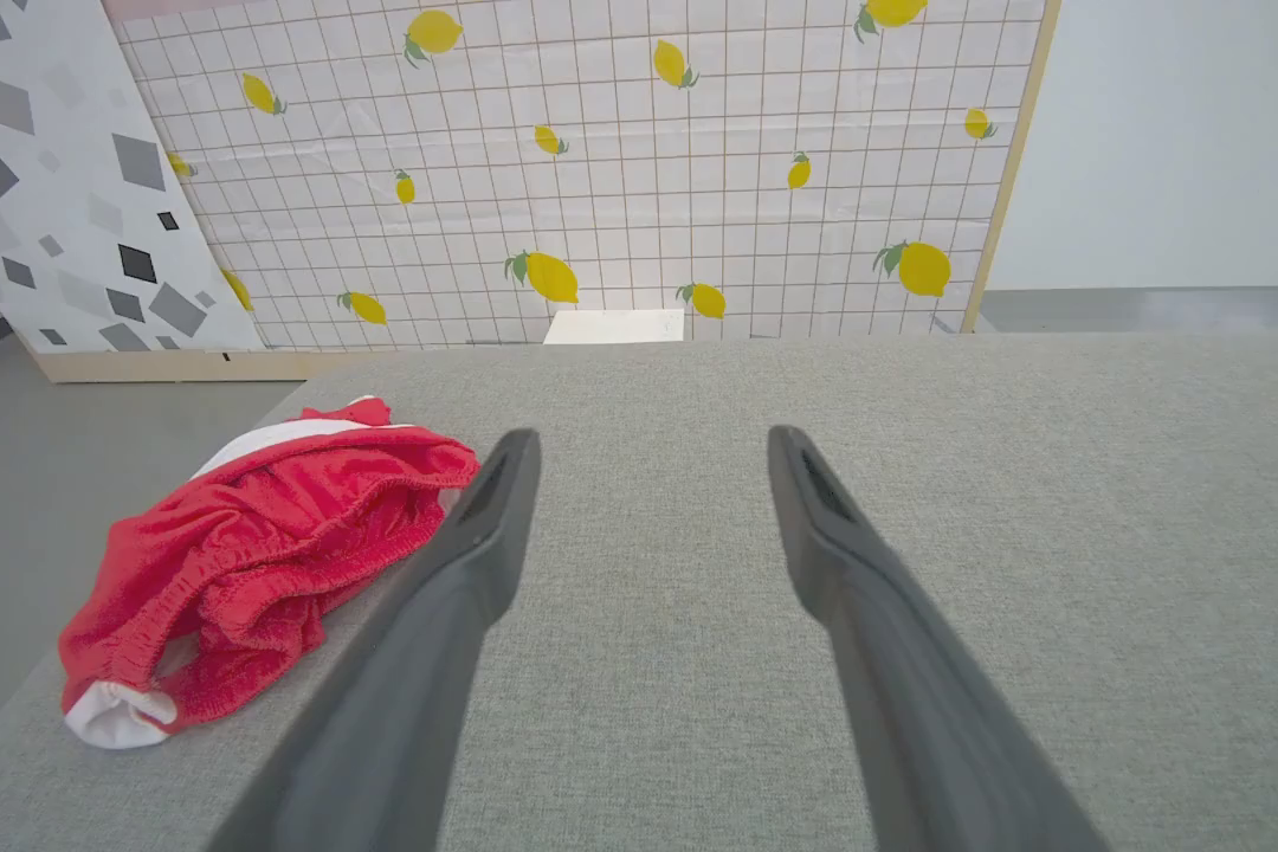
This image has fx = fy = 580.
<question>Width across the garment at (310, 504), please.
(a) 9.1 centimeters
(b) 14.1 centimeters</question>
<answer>(a)</answer>
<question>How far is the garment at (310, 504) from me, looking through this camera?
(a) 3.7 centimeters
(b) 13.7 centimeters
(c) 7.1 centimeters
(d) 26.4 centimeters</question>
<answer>(d)</answer>
